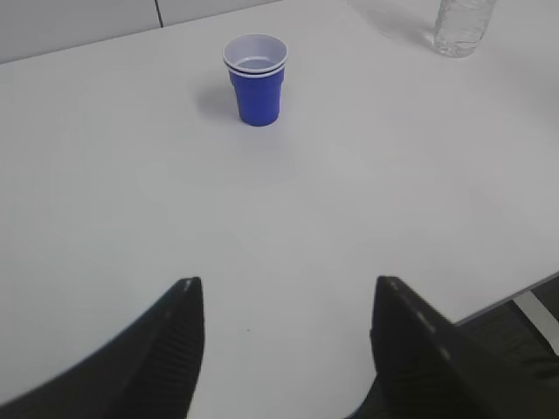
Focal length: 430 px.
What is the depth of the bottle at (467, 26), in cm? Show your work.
Real span ≈ 6.6 cm
Opposite edges: (437, 18), (485, 31)
Span in the image = sqrt((485 - 437)^2 + (31 - 18)^2) = 50 px
Depth = focal length * real span / span in the image = 430 * 6.6 / 50 = 56.8 cm
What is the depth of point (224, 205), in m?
0.45
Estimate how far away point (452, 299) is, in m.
0.38
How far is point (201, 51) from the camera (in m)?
0.63
